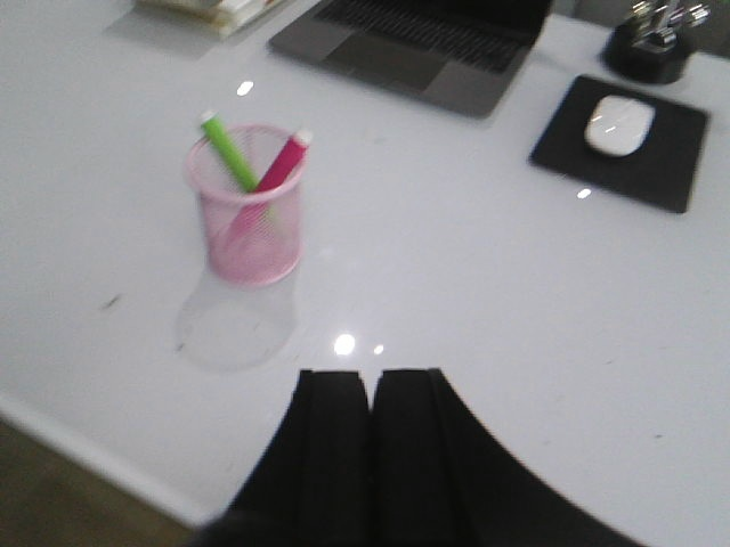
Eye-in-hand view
Does the spot at (283, 506) lie beyond 3 cm of the camera?
(A) No
(B) Yes
-> B
The spot at (244, 149) — depth?
(A) 24.9 cm
(B) 86.6 cm
(C) 161.6 cm
(D) 46.4 cm
-> D
Estimate how far from the lens the spot at (303, 160) is.
(A) 22.6 cm
(B) 42.6 cm
(C) 12.0 cm
-> B
Please report the distance between the lens and the spot at (67, 37).
(A) 25.5 cm
(B) 15.1 cm
(C) 42.9 cm
(D) 72.3 cm
-> D
How far is the spot at (406, 274) to the spot at (244, 253)?
(A) 14.0 cm
(B) 22.3 cm
-> A
Which object has the greater depth, the spot at (103, 358) or the spot at (406, 274)?
(A) the spot at (103, 358)
(B) the spot at (406, 274)
-> B
Estimate the camera's range to the spot at (244, 253).
(A) 44.4 cm
(B) 27.4 cm
(C) 71.8 cm
-> A
Compute the norm of the vector from the spot at (283, 506) to the spot at (303, 160).
(A) 36.6 cm
(B) 16.8 cm
-> A
